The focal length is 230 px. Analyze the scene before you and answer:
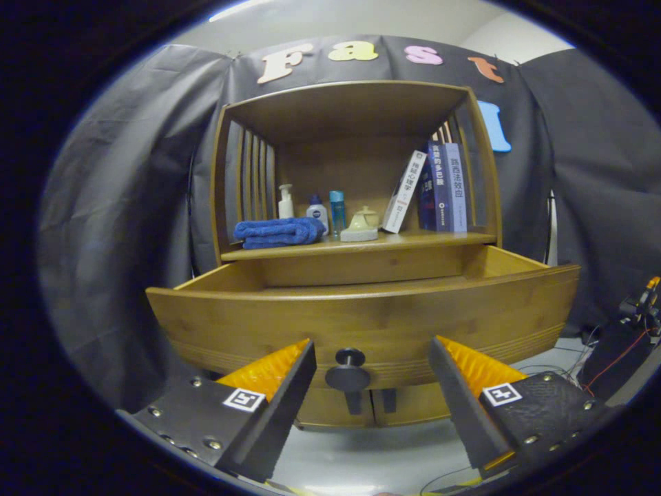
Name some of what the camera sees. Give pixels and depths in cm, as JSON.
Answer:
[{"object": "pale little teapot", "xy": [361, 224], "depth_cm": 45.1}, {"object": "white pump bottle", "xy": [286, 202], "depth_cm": 68.1}, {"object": "white book", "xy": [404, 191], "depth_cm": 52.8}, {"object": "folded blue towel", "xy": [278, 232], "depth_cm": 45.3}, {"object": "slim blue bottle", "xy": [337, 212], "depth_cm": 64.6}]

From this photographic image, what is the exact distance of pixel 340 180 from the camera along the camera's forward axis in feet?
2.363

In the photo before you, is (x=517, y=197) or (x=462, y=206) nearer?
(x=462, y=206)

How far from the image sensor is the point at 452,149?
444mm

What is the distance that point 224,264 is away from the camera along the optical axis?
1.389 feet

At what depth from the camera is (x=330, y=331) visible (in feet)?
0.519

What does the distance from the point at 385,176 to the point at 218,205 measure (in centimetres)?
52.6

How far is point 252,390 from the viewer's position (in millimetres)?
81

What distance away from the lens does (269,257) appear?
410mm

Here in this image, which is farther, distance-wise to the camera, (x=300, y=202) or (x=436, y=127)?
(x=300, y=202)

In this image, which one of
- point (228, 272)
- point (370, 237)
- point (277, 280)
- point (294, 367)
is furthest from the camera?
point (277, 280)

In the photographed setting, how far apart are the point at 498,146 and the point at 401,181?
56.9cm

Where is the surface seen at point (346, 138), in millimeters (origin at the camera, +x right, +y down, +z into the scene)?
(37, -421, 672)

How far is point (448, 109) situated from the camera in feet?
1.354

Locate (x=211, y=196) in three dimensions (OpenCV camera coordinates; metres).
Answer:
(-0.247, -0.119, 0.402)

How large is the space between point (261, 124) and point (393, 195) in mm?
451

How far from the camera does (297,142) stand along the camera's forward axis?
685mm

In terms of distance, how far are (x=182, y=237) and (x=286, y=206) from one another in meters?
0.450
